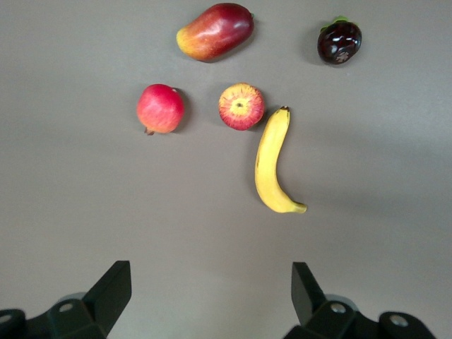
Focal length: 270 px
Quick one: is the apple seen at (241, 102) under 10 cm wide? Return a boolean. true
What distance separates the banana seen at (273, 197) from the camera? 47.6 cm
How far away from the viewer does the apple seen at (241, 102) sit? 41.3 cm
